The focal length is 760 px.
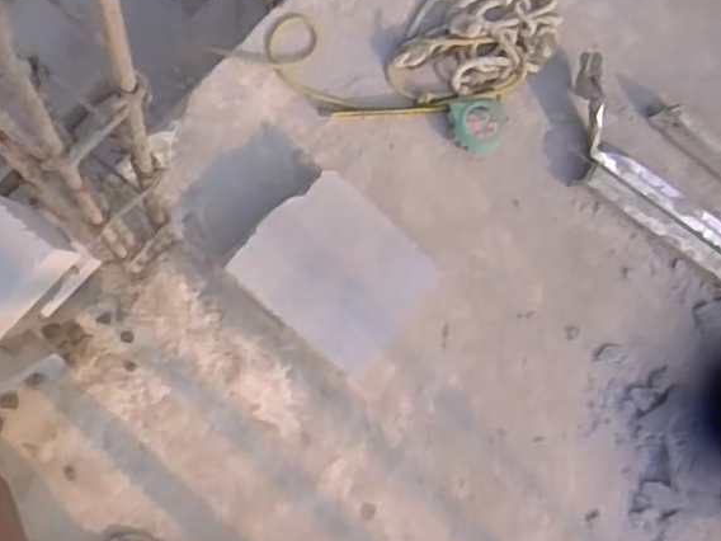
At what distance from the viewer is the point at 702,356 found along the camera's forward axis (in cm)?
120.5

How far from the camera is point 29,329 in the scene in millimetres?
815

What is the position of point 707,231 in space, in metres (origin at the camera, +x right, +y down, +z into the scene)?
(0.542, -0.061, 1.191)

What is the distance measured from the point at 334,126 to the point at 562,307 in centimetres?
44.4

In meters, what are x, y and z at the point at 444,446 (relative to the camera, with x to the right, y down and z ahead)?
(0.124, 0.258, 1.122)

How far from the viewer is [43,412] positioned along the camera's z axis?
3.251 feet

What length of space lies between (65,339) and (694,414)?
35.98 inches

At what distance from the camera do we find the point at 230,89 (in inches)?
42.13

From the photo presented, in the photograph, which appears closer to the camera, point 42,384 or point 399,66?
point 42,384

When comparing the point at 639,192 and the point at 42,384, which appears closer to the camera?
the point at 42,384

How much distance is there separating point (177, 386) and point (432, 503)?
401 millimetres

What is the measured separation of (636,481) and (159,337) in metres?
0.748

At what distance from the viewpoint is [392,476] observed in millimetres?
1095

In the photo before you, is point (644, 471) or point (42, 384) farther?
point (644, 471)

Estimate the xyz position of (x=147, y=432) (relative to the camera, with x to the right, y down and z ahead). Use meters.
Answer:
(-0.287, 0.219, 1.033)

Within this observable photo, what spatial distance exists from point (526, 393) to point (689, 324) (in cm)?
29.5

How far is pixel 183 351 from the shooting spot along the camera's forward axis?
1.044m

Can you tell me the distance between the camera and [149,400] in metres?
1.042

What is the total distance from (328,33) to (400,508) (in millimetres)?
690

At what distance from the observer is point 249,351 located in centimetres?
106.7

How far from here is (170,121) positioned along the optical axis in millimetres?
1054
